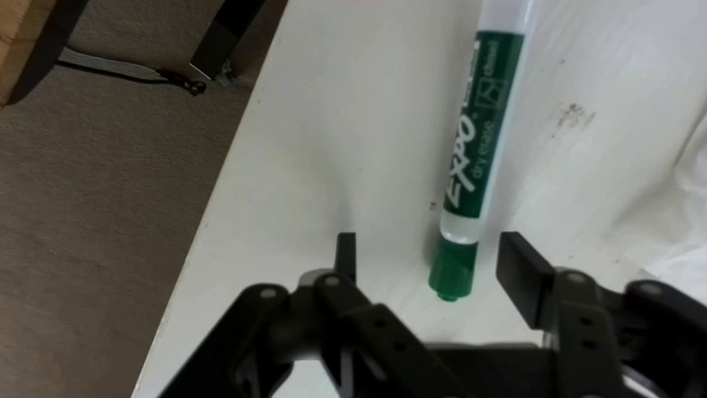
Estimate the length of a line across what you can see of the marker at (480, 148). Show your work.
Physical span ≈ 1.6 cm
Edges: (454, 143), (499, 153)
Span in the image = √((499 - 454)² + (153 - 143)²) = 46 px
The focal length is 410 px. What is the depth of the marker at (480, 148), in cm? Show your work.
Depth = focal length · physical span / span in the image = 410 · 1.6 / 46 = 14.3 cm
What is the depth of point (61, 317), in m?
1.455
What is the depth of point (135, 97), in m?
1.168
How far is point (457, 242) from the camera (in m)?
0.159
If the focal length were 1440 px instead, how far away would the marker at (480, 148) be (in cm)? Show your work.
Depth = focal length · physical span / span in the image = 1440 · 1.6 / 46 = 50.1 cm
